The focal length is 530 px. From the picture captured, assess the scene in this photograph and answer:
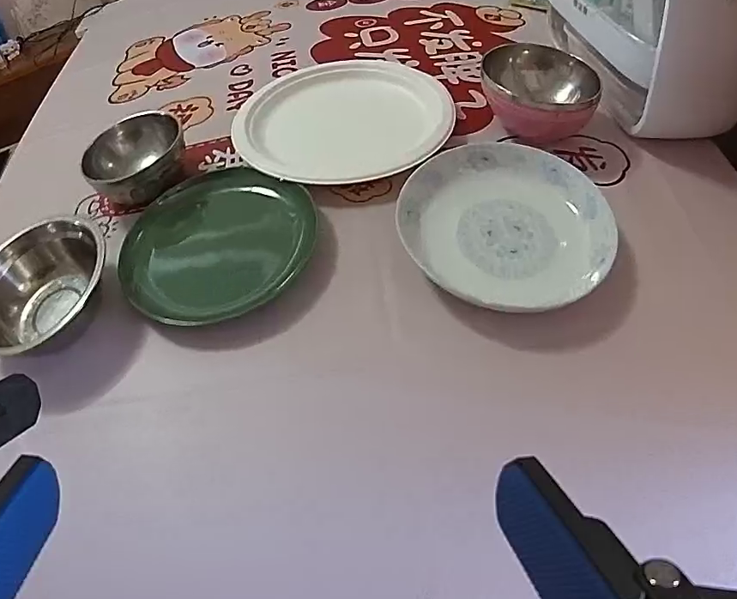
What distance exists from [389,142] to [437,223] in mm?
123

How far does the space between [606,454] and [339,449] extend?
0.180 meters

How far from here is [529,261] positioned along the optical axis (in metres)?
0.403

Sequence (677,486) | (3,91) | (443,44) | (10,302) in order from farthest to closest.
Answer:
(3,91), (443,44), (10,302), (677,486)

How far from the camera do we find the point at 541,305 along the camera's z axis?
14.29 inches

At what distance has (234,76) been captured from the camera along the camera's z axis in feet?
2.041

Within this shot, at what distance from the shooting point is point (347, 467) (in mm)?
325

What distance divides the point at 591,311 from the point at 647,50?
25.0 cm

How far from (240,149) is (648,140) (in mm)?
429

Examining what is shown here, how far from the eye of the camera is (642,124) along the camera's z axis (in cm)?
45.7

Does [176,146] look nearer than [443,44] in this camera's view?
Yes

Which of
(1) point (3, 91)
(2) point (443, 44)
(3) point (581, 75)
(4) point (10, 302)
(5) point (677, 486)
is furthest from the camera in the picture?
(1) point (3, 91)

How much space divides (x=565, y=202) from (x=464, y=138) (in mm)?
133

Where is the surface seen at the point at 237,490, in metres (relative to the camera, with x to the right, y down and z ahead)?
(-0.083, 0.125, 0.319)

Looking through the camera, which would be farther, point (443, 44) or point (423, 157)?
point (443, 44)

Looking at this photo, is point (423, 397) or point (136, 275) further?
point (136, 275)

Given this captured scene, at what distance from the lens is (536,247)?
40.9 centimetres

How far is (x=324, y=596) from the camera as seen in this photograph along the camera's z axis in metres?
0.277

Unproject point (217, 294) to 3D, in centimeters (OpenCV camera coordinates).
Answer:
(-12.0, -0.4, 40.8)

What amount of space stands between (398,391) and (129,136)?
1.249 ft

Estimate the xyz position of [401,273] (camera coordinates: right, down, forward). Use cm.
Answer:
(2.6, -2.0, 41.4)

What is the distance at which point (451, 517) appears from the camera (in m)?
0.301

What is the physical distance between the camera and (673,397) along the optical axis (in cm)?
33.2
